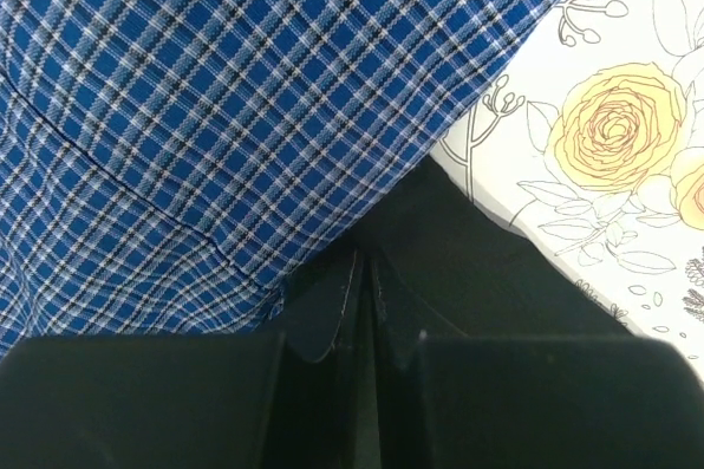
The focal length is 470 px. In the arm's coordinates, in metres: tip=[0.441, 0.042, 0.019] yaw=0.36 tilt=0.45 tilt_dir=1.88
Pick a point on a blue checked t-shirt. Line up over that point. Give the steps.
Blue checked t-shirt: pixel (225, 79)
Going straight down, the gripper lands at: (364, 255)
Gap right in the image ≈ -0.028 m
Gap up in the image ≈ 0.062 m
Image right, in the arm's axes = (cos(yaw), sin(yaw)) = (cos(0.36), sin(0.36)) = (0.936, 0.352)
Image up, in the arm's axes = (-sin(yaw), cos(yaw)) = (-0.352, 0.936)
Move = gap right × image right + gap up × image up = -0.028 × (0.936, 0.352) + 0.062 × (-0.352, 0.936) = (-0.048, 0.048) m
Target = tip + move = (0.441, 0.042) + (-0.048, 0.048) = (0.393, 0.090) m
Length of the move = √((-0.048)² + 0.048²) = 0.068 m
Lined up to begin with (within 0.02 m)? 0.068 ≥ 0.02, so no
